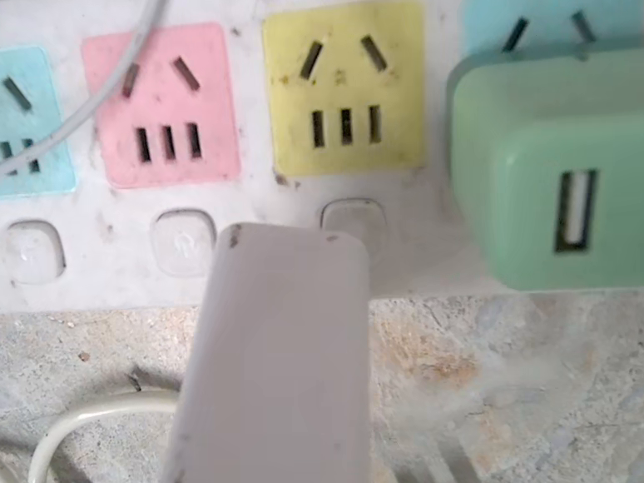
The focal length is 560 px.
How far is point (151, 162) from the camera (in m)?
0.137
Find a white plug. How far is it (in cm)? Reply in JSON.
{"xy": [274, 395], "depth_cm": 7.7}
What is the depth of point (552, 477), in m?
0.186
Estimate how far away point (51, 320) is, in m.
0.193
